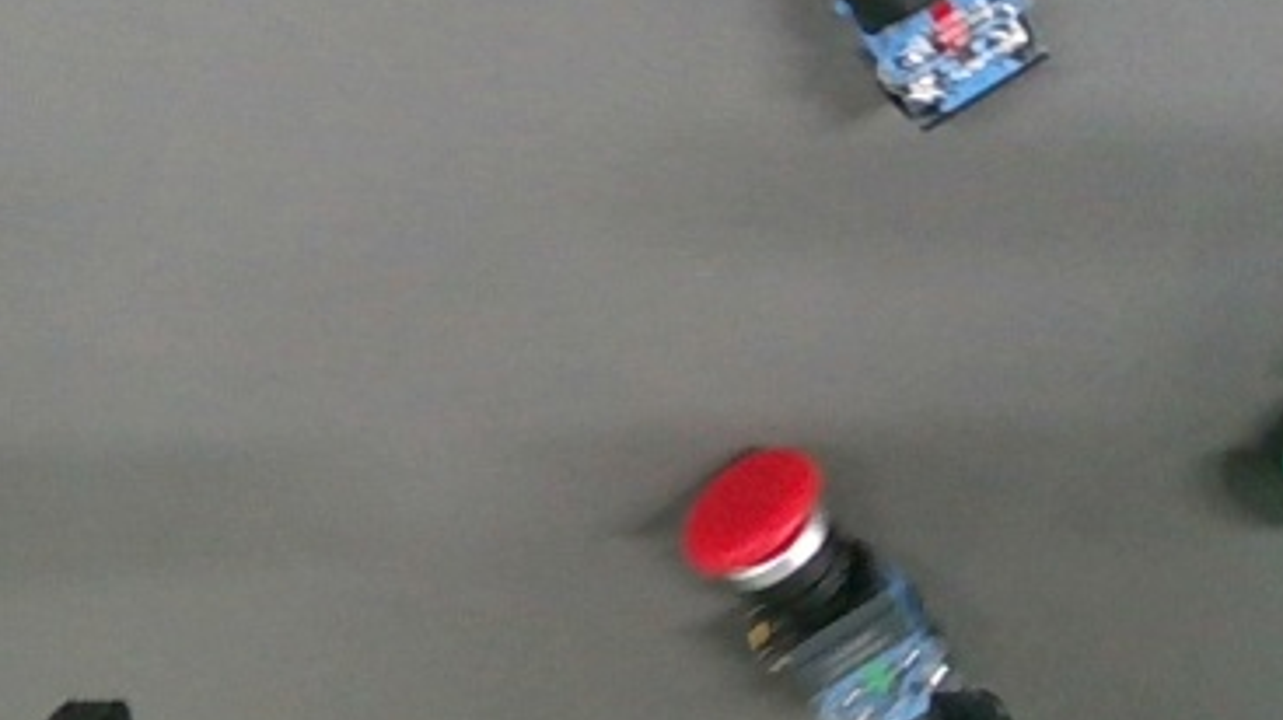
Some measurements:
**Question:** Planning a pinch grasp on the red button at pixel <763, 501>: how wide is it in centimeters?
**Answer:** around 3.9 centimeters

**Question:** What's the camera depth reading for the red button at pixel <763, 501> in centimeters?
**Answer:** around 32.7 centimeters

